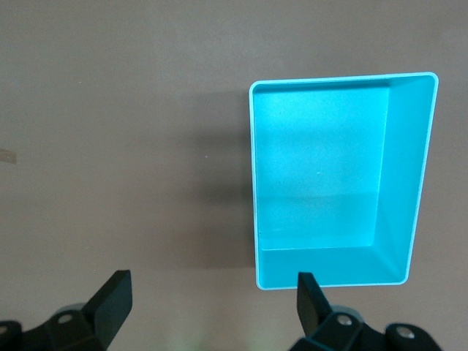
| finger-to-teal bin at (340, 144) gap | 386 mm |
